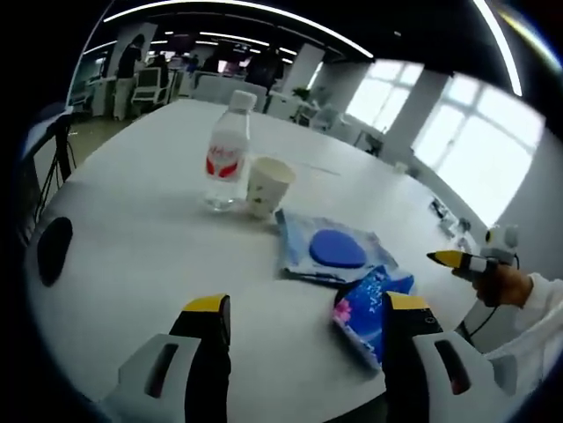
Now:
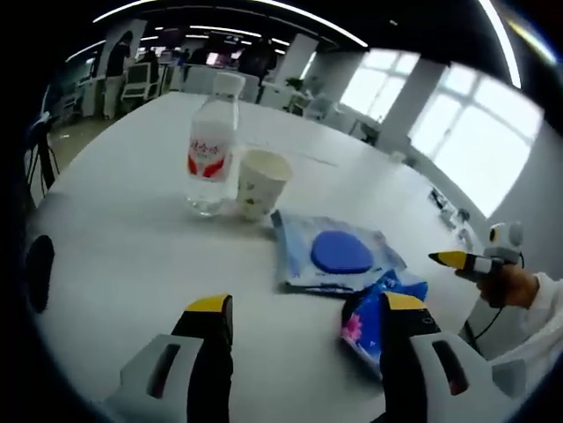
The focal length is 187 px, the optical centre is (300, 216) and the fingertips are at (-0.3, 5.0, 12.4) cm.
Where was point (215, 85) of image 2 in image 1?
[233, 102]
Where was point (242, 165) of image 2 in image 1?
[252, 170]
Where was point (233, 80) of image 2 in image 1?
[248, 98]
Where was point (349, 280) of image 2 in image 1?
[342, 273]
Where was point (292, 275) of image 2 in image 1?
[291, 263]
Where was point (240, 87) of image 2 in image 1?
[253, 103]
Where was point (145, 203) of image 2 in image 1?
[164, 197]
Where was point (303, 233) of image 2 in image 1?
[304, 230]
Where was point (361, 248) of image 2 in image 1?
[355, 247]
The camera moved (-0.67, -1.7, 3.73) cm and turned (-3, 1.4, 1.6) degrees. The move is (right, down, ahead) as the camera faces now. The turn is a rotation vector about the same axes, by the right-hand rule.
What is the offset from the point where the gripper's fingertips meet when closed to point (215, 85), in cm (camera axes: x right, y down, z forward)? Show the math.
In image 1: (233, 102)
Lens distortion: too large to triangulate
Depth by eye ≈ 13.5 cm
Right of the camera ≈ -8.2 cm
Down from the camera ≈ -12.8 cm
Offset = (right, down, depth) − fingertips = (-8.2, -12.8, 13.5) − (-0.3, 5.0, 12.4) = (-7.9, -17.8, 1.1) cm
Between the fingers? no
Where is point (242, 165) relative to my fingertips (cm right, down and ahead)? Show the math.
In image 1: (252, 170)
Lens distortion: small
Without the rotation = (252, 170) rotated by (3, -1.4, -1.6) degrees = (245, 161)
Shift in y = 161 − 165 = -4 px, too small to triangulate
Depth by eye ≈ 21.4 cm
Right of the camera ≈ -7.0 cm
Down from the camera ≈ -6.3 cm
Offset = (right, down, depth) − fingertips = (-7.0, -6.3, 21.4) − (-0.3, 5.0, 12.4) = (-6.7, -11.3, 9.0) cm
Between the fingers? no
